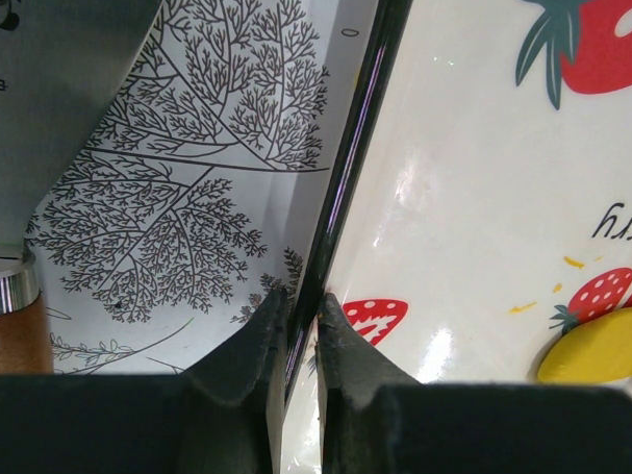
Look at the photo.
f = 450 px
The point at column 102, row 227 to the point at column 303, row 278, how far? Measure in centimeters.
approx. 6.4cm
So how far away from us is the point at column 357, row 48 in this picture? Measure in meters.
approx. 0.124m
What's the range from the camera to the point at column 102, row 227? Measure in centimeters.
approx. 12.8cm
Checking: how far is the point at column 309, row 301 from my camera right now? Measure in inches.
approx. 5.9in
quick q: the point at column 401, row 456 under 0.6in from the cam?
no
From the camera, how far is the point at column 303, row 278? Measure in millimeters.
approx. 149mm
